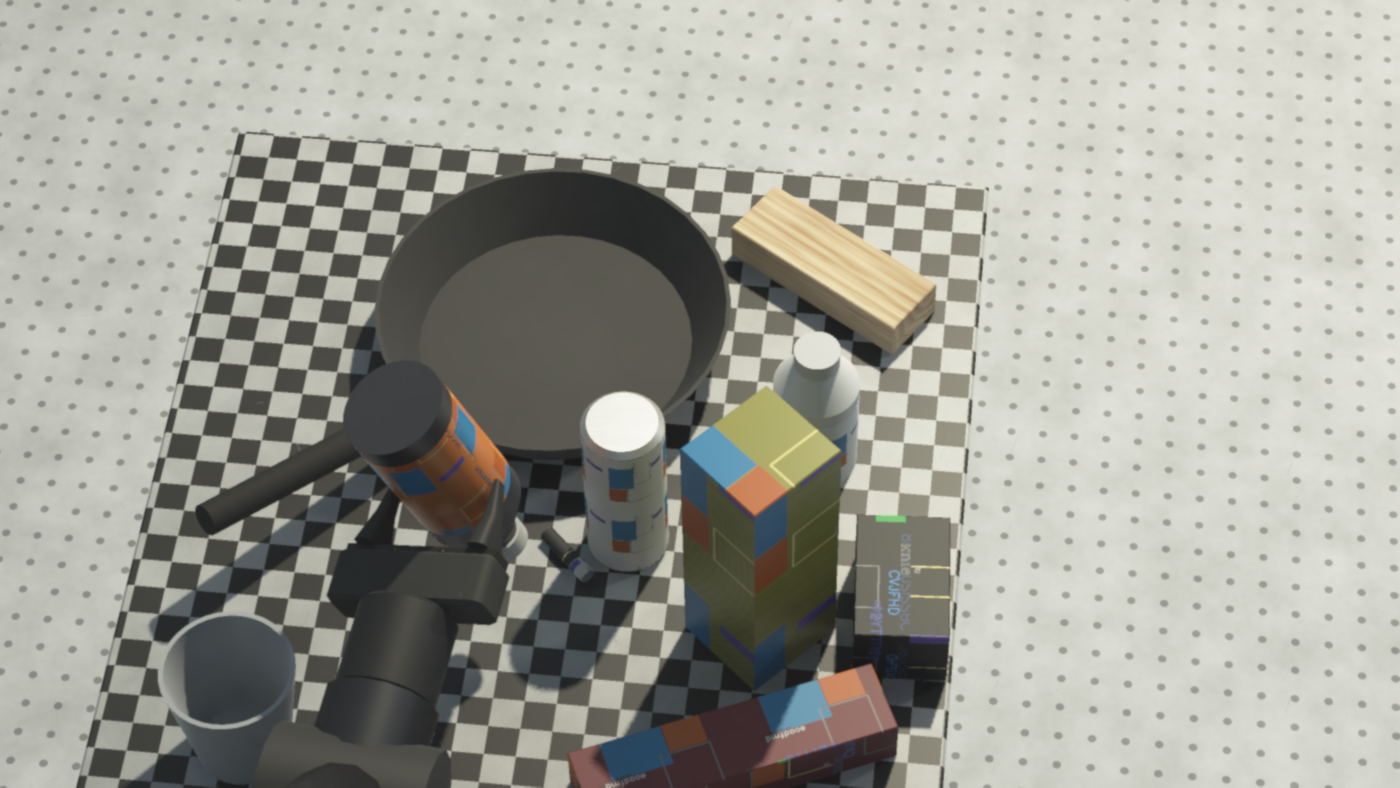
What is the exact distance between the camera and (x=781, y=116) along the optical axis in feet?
10.790

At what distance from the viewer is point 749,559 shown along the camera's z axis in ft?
6.688

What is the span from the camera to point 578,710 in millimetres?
2150

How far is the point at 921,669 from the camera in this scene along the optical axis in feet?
7.049

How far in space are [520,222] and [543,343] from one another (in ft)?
0.326

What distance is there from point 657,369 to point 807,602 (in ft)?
0.816

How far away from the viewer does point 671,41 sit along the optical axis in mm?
3348

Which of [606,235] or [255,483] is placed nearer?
[255,483]

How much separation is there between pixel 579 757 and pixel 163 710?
0.902 feet

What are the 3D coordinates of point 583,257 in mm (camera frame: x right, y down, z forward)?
(-81, -95, 2360)

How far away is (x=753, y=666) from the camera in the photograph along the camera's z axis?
2.132 metres

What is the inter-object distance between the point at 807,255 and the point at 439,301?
0.255 metres

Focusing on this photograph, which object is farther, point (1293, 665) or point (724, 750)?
point (1293, 665)

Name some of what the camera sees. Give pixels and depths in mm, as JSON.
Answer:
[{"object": "battery", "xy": [567, 554], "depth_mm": 2207}]

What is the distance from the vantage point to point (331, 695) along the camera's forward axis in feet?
6.488

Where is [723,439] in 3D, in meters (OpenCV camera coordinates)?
(0.014, 0.027, 2.029)

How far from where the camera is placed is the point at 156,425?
10.108ft

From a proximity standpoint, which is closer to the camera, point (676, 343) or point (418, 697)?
point (418, 697)
